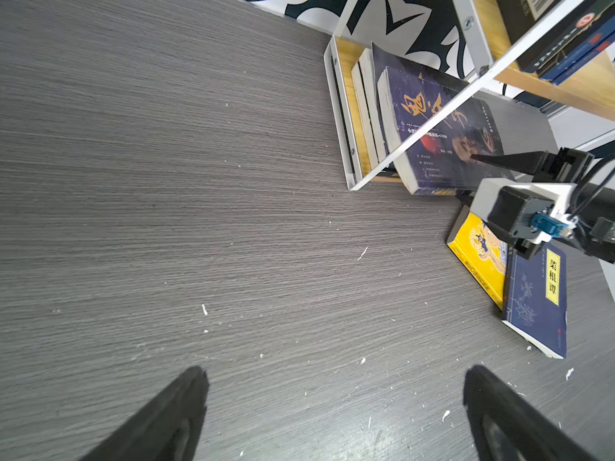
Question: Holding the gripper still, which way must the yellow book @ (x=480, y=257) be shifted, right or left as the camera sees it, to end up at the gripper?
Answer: left

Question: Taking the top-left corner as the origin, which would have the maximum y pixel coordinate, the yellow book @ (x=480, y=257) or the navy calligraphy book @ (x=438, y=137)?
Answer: the yellow book

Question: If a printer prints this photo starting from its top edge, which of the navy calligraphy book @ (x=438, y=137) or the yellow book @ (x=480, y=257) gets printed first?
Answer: the navy calligraphy book

